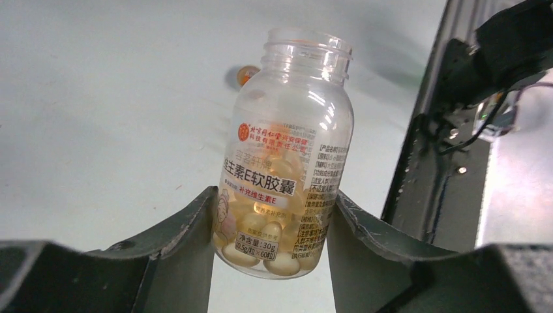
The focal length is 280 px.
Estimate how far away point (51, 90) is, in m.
0.340
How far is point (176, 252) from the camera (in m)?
0.073
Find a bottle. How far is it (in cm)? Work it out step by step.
Pixel: (291, 130)
Endpoints: (259, 276), (312, 31)
Span in pixels = sqrt((312 - 259)^2 + (276 - 31)^2) = 251 px
Physical span: about 9.1 cm
Depth = focal length * physical span / span in pixels = 280 * 9.1 / 251 = 10.2 cm
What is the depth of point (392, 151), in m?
0.396
